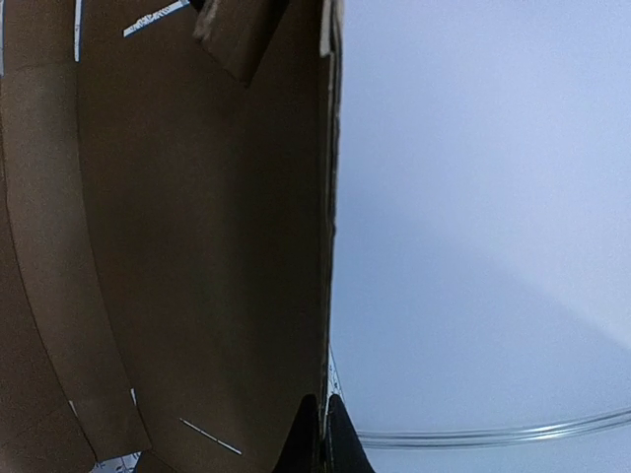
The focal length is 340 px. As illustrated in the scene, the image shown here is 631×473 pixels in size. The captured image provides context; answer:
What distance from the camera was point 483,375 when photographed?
23.27 inches

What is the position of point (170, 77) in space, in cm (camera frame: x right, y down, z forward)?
(-7.4, -7.9, 14.5)

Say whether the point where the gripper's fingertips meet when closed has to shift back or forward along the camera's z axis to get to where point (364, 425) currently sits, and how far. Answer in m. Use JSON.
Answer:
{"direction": "back", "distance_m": 0.019}

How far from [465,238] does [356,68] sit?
0.352 m

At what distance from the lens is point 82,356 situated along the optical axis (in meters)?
0.237

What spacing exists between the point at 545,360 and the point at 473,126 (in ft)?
1.563

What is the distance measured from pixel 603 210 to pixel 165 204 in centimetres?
64.3

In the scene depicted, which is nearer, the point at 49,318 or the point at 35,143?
the point at 35,143

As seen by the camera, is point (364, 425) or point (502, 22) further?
point (502, 22)

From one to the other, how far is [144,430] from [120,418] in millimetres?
28

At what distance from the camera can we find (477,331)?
575 mm

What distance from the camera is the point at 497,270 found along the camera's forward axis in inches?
21.09

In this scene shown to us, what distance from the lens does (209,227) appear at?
153 millimetres

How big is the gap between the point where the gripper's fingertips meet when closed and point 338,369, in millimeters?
663

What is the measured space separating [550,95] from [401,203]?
328mm

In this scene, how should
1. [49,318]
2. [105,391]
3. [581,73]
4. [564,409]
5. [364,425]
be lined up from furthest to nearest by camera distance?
[564,409] > [581,73] > [105,391] > [49,318] > [364,425]

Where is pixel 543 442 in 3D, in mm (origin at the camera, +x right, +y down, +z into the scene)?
(513, 471, 538)

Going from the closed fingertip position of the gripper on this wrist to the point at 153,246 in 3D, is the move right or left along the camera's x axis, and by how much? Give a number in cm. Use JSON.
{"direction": "left", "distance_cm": 9.9}

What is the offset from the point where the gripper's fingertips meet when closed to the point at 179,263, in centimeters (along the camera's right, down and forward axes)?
(-7.7, -3.7, 8.1)

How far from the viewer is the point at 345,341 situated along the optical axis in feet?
2.236

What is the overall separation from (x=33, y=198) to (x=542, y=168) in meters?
0.660

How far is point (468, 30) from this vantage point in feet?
1.474

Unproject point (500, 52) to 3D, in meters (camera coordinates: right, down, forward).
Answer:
(0.303, -0.301, 0.442)

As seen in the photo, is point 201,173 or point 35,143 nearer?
point 201,173

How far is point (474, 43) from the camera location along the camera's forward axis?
453 mm

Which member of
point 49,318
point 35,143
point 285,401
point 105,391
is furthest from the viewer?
point 105,391

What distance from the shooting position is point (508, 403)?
584 millimetres
